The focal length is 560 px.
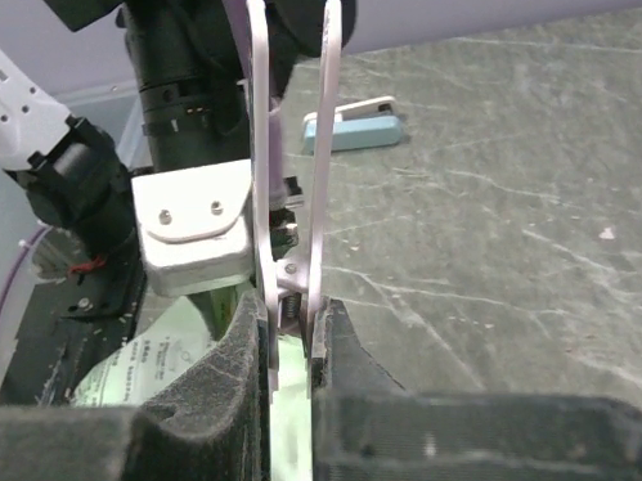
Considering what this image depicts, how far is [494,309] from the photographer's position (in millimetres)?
461

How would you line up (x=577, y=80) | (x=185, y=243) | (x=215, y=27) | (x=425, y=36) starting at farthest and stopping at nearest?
(x=425, y=36) > (x=577, y=80) > (x=215, y=27) > (x=185, y=243)

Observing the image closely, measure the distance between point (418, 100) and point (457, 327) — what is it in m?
0.292

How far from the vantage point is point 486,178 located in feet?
1.795

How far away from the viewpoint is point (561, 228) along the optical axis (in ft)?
1.618

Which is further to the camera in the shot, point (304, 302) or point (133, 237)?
point (133, 237)

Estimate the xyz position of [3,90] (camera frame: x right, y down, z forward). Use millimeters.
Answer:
(-257, -121, 452)

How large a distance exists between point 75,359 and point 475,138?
0.453 meters

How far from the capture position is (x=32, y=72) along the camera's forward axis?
2.598 feet

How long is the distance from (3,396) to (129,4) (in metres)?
0.409

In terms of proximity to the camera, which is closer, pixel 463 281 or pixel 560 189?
pixel 463 281

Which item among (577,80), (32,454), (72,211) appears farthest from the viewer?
(577,80)

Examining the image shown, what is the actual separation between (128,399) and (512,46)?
1.858ft

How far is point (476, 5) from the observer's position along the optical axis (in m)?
0.683

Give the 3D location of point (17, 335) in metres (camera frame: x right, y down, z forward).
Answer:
(-0.303, 0.094, 0.557)

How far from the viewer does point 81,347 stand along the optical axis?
530 millimetres

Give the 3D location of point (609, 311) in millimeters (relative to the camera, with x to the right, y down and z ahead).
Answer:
(228, 56, 437)

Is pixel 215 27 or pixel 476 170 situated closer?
pixel 215 27

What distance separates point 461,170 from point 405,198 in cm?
6.4

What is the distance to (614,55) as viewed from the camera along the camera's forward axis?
60.8cm

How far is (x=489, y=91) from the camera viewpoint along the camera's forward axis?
621 millimetres

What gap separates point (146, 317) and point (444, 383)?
11.34 inches

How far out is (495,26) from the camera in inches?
27.65
